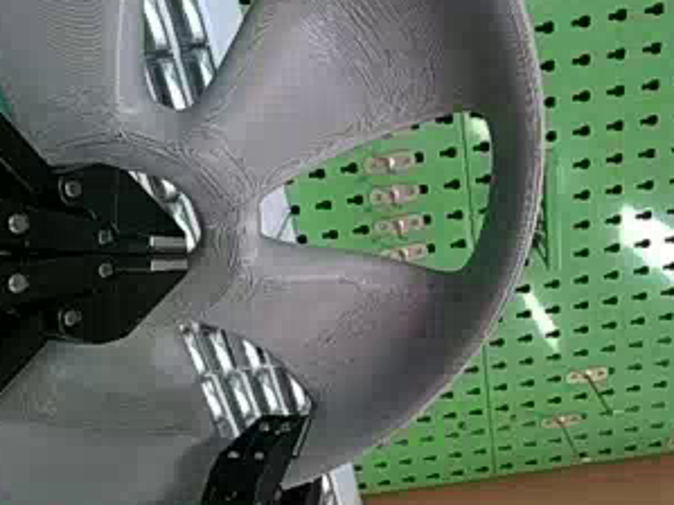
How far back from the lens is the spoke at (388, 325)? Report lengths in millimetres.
Close to 201 mm.
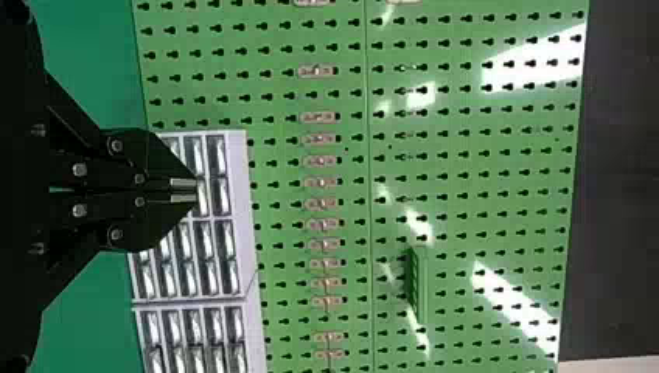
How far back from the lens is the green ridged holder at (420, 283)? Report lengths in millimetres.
Close to 768 mm.
